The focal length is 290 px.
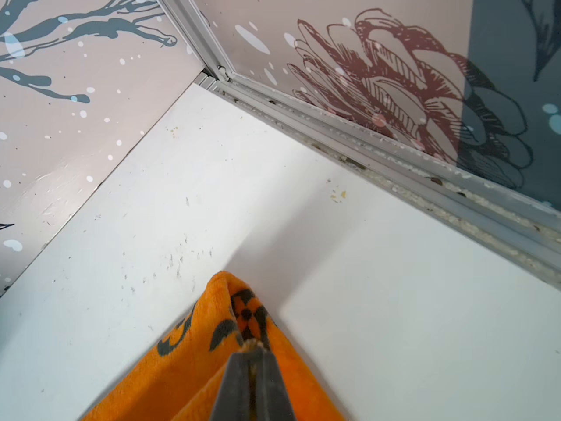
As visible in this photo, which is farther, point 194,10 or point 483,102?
point 194,10

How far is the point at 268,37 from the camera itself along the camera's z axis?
37.5 cm

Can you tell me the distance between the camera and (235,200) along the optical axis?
13.54 inches

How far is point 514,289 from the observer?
0.222 metres

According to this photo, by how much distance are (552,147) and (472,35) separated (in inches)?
3.79

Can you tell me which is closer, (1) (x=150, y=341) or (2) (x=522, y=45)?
(2) (x=522, y=45)

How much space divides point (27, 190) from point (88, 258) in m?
0.187

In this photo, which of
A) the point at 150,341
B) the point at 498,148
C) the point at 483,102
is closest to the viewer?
the point at 483,102

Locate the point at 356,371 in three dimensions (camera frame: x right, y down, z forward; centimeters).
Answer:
(5.4, 11.0, 23.0)

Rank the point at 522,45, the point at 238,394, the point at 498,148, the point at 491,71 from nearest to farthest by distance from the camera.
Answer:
1. the point at 238,394
2. the point at 522,45
3. the point at 491,71
4. the point at 498,148

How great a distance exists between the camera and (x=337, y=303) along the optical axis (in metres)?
0.255

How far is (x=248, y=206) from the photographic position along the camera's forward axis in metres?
0.334

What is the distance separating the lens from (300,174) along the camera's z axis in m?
0.329

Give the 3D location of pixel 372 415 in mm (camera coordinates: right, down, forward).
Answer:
(61, 131, 216)

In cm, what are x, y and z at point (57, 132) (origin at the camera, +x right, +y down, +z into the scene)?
(-37.0, -12.0, 44.3)

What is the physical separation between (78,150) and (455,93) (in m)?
0.539

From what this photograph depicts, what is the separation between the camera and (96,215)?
0.436 meters

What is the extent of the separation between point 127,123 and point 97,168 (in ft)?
0.313

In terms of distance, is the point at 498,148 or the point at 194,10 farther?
the point at 194,10

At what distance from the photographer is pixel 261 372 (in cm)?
8.3

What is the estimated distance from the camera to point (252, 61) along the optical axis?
458 mm

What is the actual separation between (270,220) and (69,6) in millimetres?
415

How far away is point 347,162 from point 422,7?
153 millimetres
